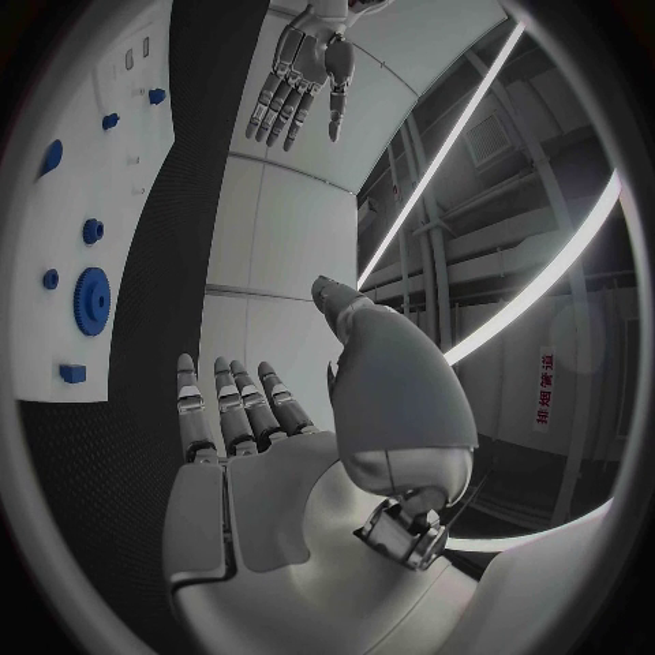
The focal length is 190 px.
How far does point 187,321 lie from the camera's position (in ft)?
1.658

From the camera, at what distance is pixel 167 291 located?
33.3 centimetres

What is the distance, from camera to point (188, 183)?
0.343 metres

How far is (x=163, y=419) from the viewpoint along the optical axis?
1.039 ft

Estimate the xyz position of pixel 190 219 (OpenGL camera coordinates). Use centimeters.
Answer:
(-37.5, 24.6, -41.0)

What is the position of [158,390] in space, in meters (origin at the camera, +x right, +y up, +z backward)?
(-0.366, -0.115, -0.307)

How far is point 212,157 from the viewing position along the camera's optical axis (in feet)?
1.499

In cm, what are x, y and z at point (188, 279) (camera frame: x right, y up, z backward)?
(-41.9, 12.1, -48.3)

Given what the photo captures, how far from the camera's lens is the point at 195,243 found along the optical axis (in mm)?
495

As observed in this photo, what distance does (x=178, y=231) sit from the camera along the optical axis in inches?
13.57

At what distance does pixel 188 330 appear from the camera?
1.723 ft

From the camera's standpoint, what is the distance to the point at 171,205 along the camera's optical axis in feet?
0.919
